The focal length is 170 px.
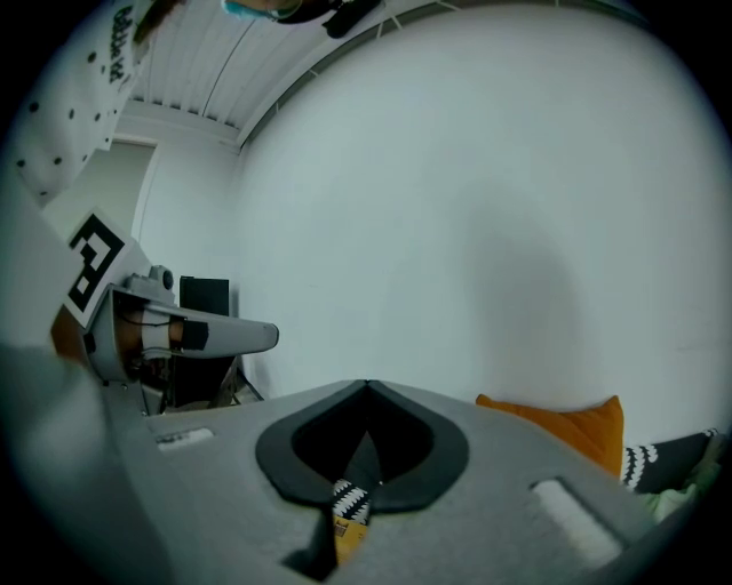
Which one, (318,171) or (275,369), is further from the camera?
(275,369)

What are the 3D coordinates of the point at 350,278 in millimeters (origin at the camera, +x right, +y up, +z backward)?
(-56, 51, -567)

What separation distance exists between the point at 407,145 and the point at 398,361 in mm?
654

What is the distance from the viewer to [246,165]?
1.449 meters

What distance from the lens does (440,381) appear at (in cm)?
39.6

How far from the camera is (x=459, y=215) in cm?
37.1

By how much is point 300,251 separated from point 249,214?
0.939 metres

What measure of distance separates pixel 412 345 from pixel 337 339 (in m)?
0.276

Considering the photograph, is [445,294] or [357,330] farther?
[357,330]

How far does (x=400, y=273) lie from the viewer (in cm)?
46.4

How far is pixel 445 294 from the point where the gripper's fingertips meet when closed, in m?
0.352

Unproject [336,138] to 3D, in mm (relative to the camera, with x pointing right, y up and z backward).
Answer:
(-136, 692, -614)

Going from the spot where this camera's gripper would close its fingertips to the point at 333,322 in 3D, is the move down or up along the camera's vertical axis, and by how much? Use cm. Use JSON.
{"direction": "down", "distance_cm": 5.2}

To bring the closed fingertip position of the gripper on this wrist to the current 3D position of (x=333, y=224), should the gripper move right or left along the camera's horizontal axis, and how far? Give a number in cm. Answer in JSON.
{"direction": "left", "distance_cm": 12.0}

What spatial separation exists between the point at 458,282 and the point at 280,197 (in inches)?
40.25

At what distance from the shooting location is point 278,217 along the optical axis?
0.877m

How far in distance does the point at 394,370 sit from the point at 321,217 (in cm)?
61.5

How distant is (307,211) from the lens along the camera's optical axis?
2.343ft

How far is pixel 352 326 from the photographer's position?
1.846 ft

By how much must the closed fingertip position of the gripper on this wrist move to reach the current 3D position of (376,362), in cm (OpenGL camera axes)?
(3.6, -15.8, -40.1)

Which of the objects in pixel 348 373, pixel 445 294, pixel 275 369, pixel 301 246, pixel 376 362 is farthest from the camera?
pixel 275 369

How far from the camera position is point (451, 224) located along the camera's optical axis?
0.383 metres

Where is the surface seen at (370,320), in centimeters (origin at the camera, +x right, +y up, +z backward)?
(0.8, -8.1, -52.2)

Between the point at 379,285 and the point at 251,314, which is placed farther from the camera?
the point at 251,314

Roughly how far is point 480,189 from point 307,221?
0.662 meters

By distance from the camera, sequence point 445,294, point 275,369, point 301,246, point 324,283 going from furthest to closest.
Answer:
point 275,369 > point 301,246 > point 324,283 > point 445,294

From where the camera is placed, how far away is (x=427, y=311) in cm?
42.2
